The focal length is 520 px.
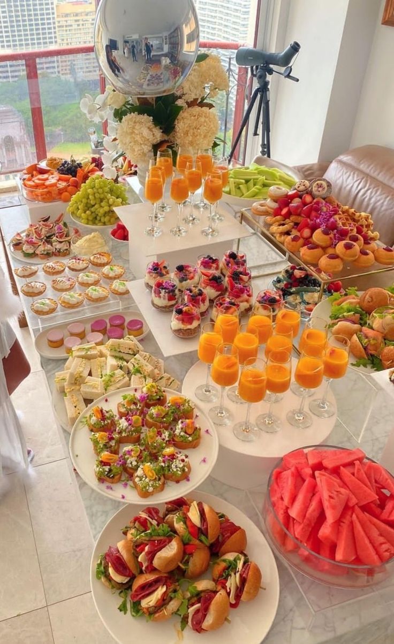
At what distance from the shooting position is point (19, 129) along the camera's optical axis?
14.9ft

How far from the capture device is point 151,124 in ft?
7.33

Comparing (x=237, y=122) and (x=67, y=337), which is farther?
(x=237, y=122)

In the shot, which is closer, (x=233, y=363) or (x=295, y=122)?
(x=233, y=363)

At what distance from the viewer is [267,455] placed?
135 cm

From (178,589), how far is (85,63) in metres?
4.40

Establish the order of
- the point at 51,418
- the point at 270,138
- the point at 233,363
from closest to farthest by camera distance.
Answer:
1. the point at 233,363
2. the point at 51,418
3. the point at 270,138

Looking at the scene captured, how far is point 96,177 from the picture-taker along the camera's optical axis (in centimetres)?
251

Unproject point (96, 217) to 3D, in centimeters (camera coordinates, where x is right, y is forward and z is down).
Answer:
(-48, 249, -50)

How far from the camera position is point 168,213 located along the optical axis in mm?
2170

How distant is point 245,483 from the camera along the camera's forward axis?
1424 millimetres

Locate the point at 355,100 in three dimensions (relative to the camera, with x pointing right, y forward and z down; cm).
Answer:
(111, 366, -156)

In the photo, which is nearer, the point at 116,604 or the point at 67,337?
the point at 116,604

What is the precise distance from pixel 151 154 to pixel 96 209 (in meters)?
0.37

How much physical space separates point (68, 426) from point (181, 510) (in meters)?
0.49

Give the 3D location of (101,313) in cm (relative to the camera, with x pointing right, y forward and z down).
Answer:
(-37, 201, -3)

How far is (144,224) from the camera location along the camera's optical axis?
2072 millimetres

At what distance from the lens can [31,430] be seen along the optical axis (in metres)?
2.49

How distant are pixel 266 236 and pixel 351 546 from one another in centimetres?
116

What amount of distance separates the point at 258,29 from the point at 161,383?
356 cm

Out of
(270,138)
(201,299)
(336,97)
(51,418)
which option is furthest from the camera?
(270,138)

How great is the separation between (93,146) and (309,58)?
5.75 ft

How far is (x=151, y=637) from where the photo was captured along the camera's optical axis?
1081mm
